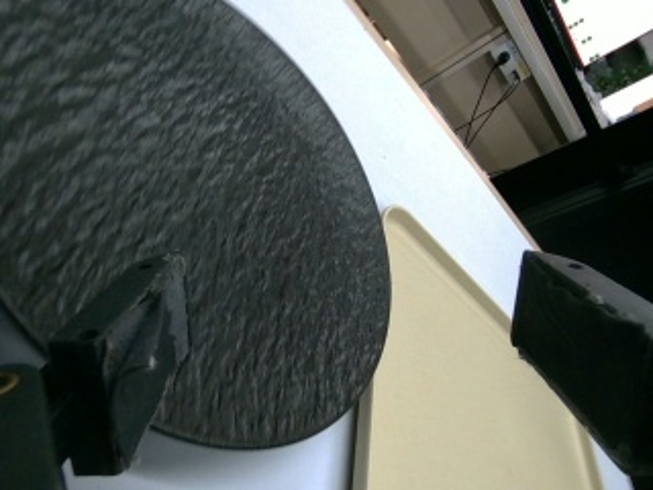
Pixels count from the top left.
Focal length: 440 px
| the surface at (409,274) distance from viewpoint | 31.1 cm |
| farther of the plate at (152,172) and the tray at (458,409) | the tray |
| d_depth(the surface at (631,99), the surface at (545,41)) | 82.9 cm |
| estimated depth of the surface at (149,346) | 7.7 cm |
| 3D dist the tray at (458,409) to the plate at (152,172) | 24.5 cm |
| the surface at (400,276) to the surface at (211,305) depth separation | 13.3 cm |
